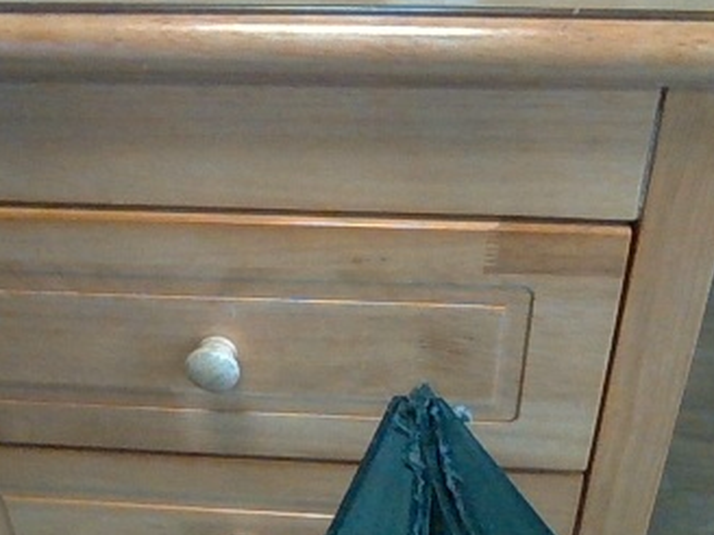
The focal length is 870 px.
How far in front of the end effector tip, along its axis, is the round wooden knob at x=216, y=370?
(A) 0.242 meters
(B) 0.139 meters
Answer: (A) 0.242 meters
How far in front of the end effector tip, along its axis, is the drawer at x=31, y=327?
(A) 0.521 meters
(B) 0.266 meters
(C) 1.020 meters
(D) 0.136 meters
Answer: (B) 0.266 meters
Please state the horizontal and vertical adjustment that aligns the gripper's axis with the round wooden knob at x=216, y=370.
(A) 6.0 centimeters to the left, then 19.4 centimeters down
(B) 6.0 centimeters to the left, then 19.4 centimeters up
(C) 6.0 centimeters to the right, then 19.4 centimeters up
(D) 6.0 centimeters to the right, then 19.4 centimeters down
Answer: (A) 6.0 centimeters to the left, then 19.4 centimeters down
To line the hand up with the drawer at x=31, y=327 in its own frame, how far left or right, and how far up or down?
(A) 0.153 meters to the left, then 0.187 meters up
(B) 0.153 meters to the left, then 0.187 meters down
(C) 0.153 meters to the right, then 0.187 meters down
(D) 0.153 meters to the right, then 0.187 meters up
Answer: (B) 0.153 meters to the left, then 0.187 meters down
